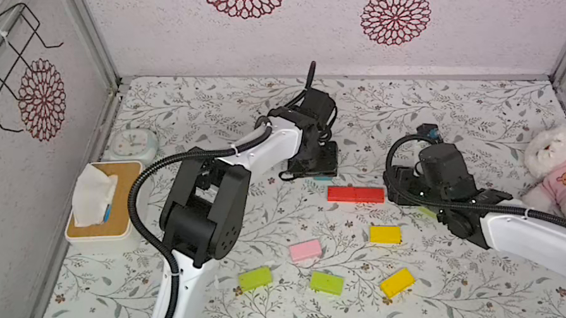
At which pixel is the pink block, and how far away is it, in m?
(312, 248), 0.933 m
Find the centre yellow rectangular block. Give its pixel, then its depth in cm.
(377, 234), 96.5 cm
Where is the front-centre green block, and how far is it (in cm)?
(320, 282), 89.4 cm
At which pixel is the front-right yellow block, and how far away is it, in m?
(398, 282), 0.892 m
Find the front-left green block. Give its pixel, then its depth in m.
(262, 276), 0.904 m
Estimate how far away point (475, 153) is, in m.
1.089
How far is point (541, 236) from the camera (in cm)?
56.5
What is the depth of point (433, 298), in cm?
88.1
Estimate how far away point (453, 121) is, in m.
1.154
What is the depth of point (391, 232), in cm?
96.0
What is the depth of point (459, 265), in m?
0.918
